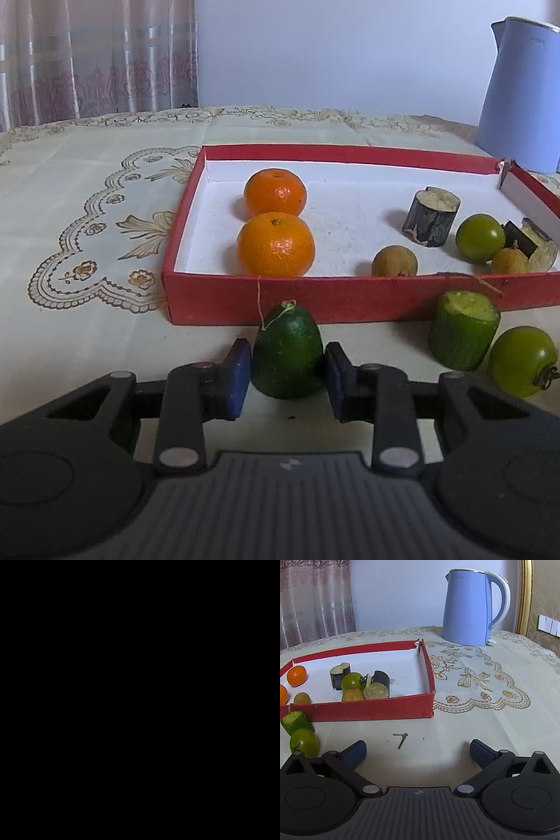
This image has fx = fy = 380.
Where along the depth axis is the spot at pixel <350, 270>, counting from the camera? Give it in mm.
Approx. 231 millimetres
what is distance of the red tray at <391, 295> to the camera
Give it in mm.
Approx. 179 millimetres
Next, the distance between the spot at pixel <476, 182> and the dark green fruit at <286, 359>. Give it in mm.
Approx. 316 millimetres
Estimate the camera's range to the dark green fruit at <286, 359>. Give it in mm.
Approx. 141 millimetres
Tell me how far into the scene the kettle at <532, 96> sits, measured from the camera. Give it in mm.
Approx. 402 millimetres
